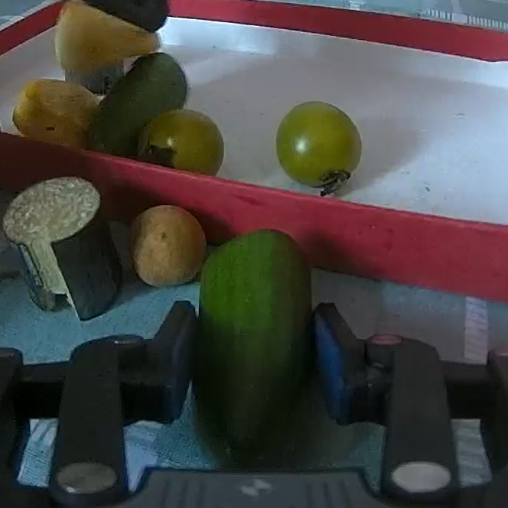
> Of the cut stub located at (56, 226) or the green cucumber-like fruit located at (255, 296), which one would someone be wrong to call the one on the right in this photo?
[A] the cut stub
[B] the green cucumber-like fruit
A
> If this photo were flipped top-to-bottom, which side of the green cucumber-like fruit located at (255, 296) would the cut stub located at (56, 226) be on: right or left?
[A] right
[B] left
B
